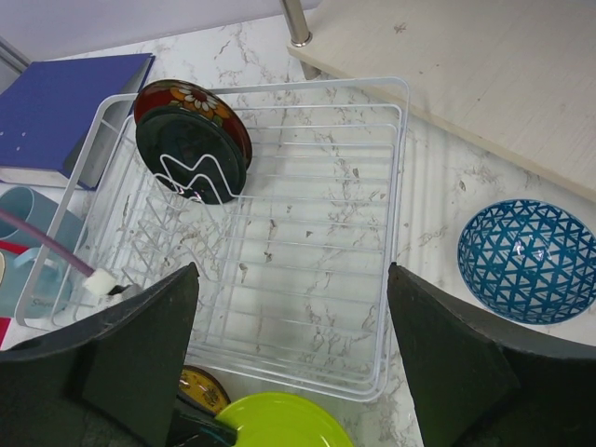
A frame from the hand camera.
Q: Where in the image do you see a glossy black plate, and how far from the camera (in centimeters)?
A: 191,154, 44 centimetres
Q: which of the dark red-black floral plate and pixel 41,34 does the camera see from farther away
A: That would be pixel 41,34.
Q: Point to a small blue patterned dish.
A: 526,261
